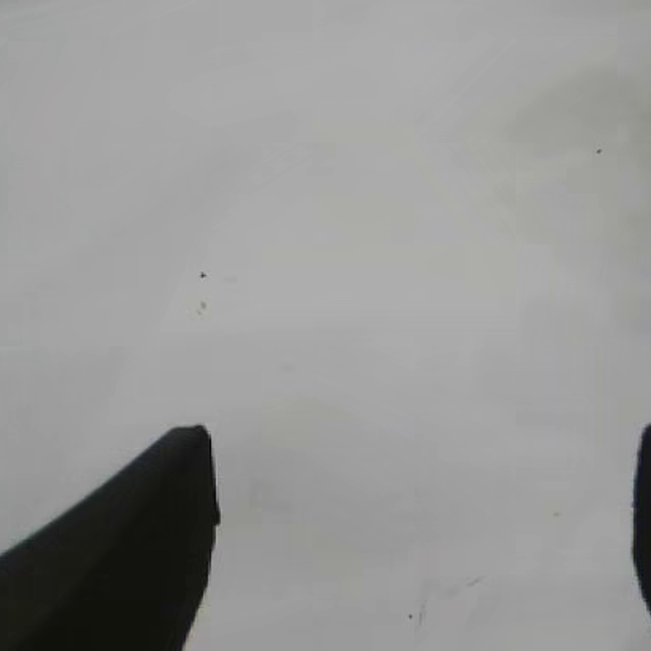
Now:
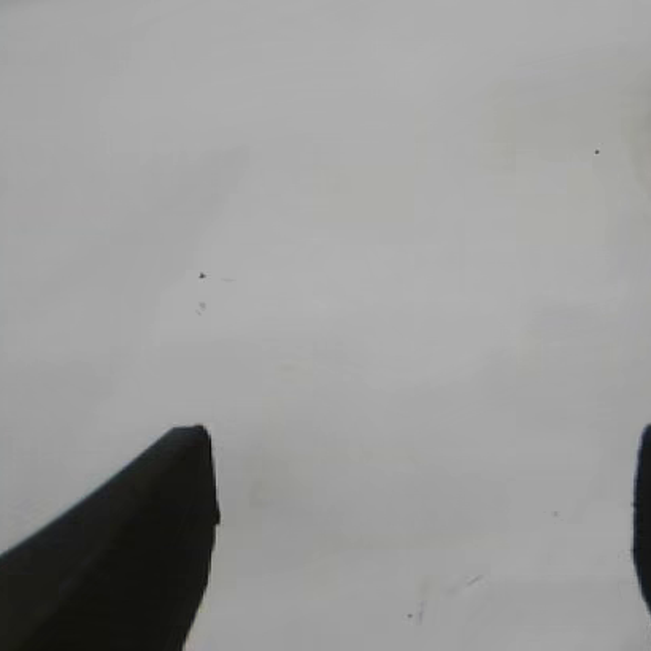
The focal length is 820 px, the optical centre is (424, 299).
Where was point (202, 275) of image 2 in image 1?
[202, 274]
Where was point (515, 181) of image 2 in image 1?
[516, 181]
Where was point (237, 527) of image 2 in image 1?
[237, 527]
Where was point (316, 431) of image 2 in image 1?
[317, 430]
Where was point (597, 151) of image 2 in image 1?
[599, 151]
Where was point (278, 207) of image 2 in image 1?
[279, 206]
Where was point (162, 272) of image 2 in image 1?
[162, 271]
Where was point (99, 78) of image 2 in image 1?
[99, 76]
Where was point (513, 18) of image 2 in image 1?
[515, 17]
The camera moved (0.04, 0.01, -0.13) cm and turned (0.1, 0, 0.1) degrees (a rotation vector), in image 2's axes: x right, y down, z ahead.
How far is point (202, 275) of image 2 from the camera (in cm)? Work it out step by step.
Match in image 1: (202, 274)
Lens distortion: small
Corrected for the turn = (202, 274) rotated by (-0.1, 0, -0.1) degrees = (202, 276)
Parallax in y = 276 - 275 = 1 px, too small to triangulate
Depth ~ 42.3 cm
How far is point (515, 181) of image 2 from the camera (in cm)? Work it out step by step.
Match in image 1: (516, 181)
Lens distortion: small
Corrected for the turn = (516, 181) rotated by (-0.1, 0, -0.1) degrees = (516, 182)
Parallax in x = 516 - 515 = 1 px, too small to triangulate
Depth ~ 45.8 cm
